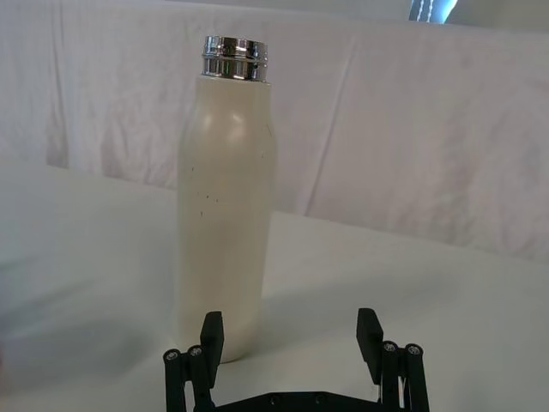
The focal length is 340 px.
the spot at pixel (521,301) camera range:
38.3 centimetres
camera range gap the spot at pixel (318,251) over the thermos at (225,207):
24.1 centimetres
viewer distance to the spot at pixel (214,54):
18.8 centimetres
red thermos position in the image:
no red thermos visible
